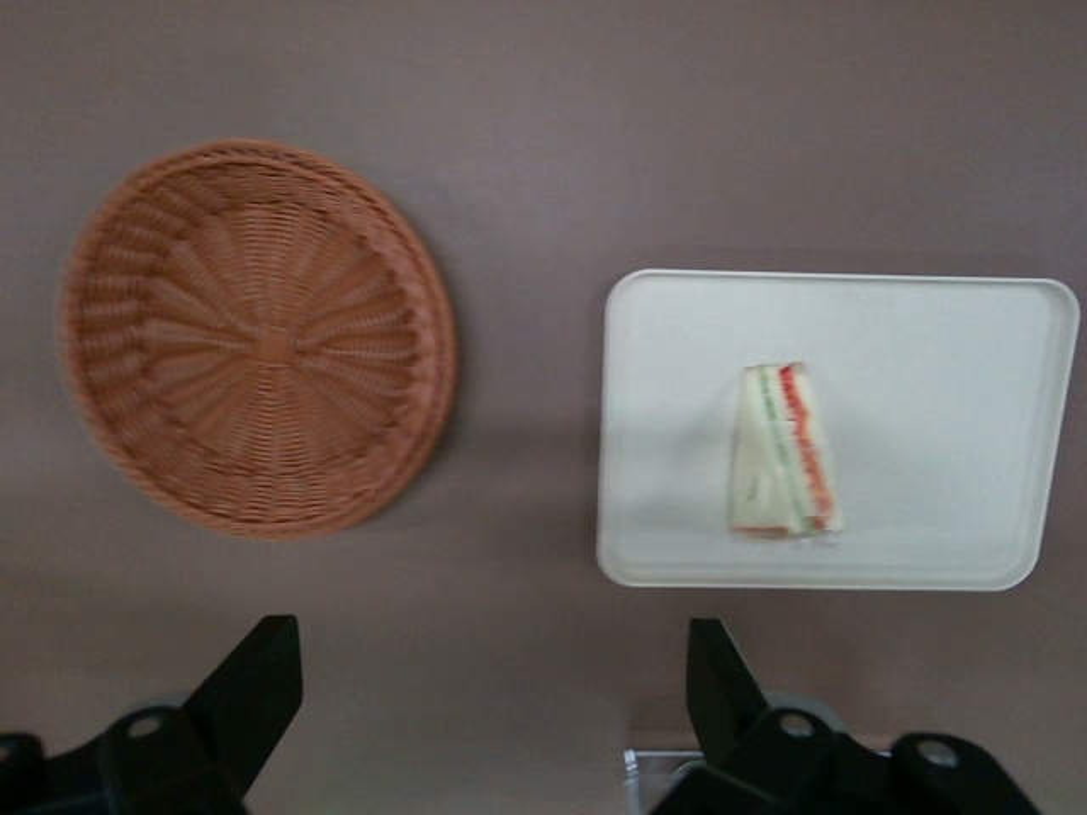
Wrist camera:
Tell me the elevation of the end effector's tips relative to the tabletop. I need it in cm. 38.4
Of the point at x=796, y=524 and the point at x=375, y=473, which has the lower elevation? point at x=375, y=473
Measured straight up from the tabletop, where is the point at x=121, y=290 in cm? 2.9
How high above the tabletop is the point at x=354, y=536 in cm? 0.0
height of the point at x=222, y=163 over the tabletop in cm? 5.4
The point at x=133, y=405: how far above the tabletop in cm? 2.7
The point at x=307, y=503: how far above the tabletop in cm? 3.2
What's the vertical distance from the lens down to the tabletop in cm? 53.4
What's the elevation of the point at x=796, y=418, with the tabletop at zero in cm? 4.0
